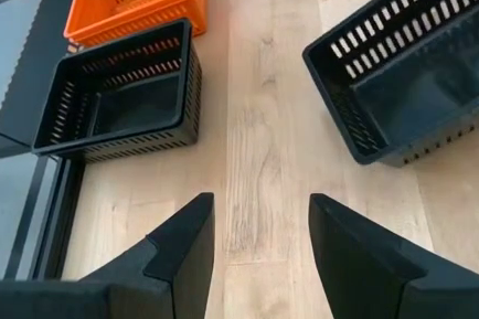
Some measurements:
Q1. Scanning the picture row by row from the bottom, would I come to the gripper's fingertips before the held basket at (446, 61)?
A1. Yes

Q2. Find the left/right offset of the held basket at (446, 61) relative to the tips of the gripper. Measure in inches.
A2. Right by 6.2 in

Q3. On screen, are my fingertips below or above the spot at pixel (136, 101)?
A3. Below

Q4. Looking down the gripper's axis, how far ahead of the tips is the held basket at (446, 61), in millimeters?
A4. About 186 mm

